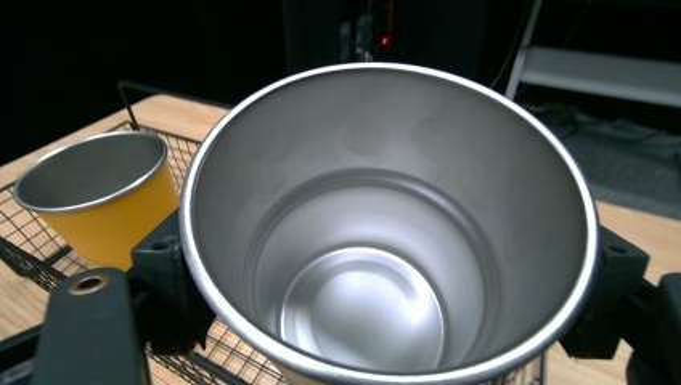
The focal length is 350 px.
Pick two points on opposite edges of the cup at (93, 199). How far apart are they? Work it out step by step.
Real span ≈ 8.5 cm
Opposite edges: (62, 236), (150, 134)
Span in pixels = √((150 − 62)² + (236 − 134)²) = 135 px
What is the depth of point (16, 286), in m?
0.29
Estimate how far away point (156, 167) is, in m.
0.21
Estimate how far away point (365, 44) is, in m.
1.68
